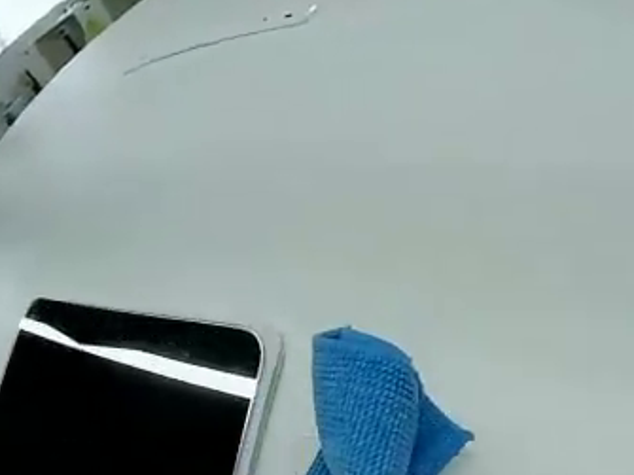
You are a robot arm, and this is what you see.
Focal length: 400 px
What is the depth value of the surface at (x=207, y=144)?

By my estimate, the surface at (x=207, y=144) is 11.4 inches from the camera.

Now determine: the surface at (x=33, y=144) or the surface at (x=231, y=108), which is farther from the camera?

Measured from the camera, the farther of the surface at (x=33, y=144) and the surface at (x=231, y=108) is the surface at (x=33, y=144).

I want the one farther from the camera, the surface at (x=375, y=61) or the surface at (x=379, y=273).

Of the surface at (x=375, y=61) and the surface at (x=379, y=273), the one farther from the camera is the surface at (x=375, y=61).

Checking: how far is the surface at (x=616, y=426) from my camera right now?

In camera coordinates, the surface at (x=616, y=426) has a depth of 4.4 inches.

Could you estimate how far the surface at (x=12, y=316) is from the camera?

Relative to the camera, the surface at (x=12, y=316) sits at a depth of 10.4 inches.

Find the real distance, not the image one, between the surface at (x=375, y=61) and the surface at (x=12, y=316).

As the crow flies, the surface at (x=375, y=61) to the surface at (x=12, y=316) is 14.4 inches.

